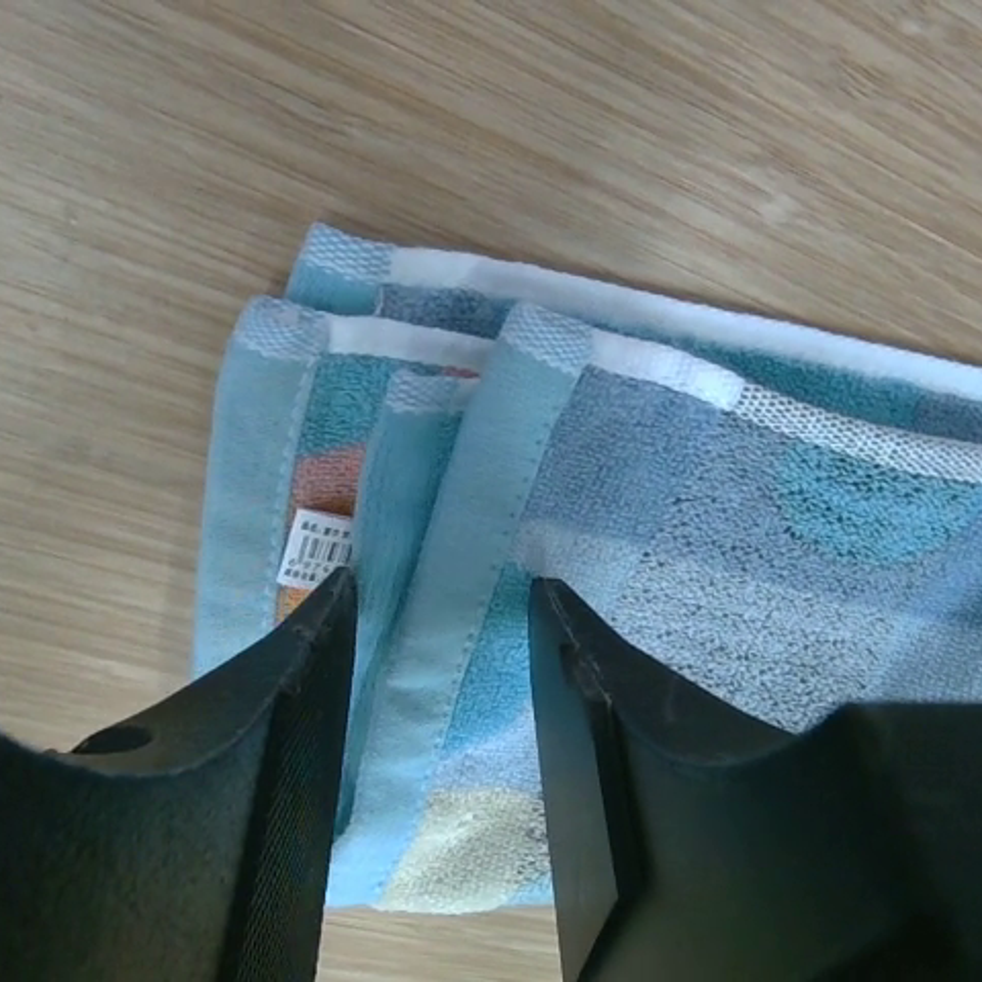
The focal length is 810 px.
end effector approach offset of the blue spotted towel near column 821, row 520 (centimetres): 1.5
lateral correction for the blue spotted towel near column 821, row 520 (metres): 0.074 right
